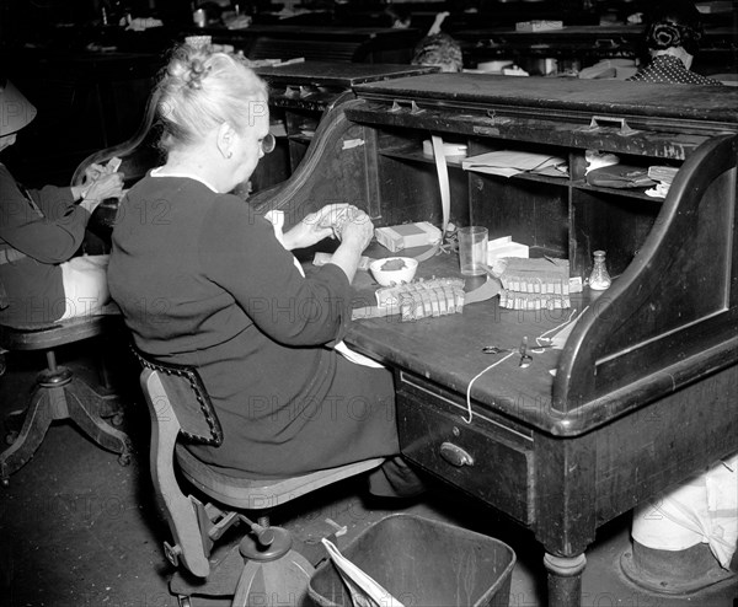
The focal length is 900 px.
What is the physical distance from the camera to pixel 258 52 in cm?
523

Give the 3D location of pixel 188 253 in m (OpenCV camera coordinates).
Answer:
(-0.39, -0.11, 1.93)

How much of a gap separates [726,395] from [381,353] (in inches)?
31.4

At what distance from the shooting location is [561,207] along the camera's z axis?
2670 mm

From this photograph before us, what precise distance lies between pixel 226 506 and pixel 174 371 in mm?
521

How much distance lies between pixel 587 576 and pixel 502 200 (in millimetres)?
1170

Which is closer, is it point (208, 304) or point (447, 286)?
point (208, 304)

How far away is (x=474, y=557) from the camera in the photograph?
2.13m

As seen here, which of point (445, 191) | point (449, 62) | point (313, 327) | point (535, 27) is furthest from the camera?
point (535, 27)

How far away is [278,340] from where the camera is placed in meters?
2.07

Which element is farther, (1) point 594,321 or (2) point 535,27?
(2) point 535,27

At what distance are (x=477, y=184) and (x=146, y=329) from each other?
1.20 metres

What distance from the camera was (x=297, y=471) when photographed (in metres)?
2.20

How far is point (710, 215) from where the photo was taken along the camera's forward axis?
6.19 ft

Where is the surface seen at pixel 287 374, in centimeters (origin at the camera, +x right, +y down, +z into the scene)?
(-20, 17, 215)

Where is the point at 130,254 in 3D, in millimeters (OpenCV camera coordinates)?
(-527, -108, 1993)

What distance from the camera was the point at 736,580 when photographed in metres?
2.61

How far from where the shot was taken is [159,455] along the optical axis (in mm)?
2092

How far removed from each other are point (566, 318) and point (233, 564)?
121 centimetres

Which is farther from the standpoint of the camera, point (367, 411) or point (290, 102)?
point (290, 102)

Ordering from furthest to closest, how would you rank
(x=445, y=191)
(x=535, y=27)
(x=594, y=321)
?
1. (x=535, y=27)
2. (x=445, y=191)
3. (x=594, y=321)

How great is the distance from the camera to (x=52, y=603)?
279 cm

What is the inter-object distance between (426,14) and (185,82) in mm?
6481
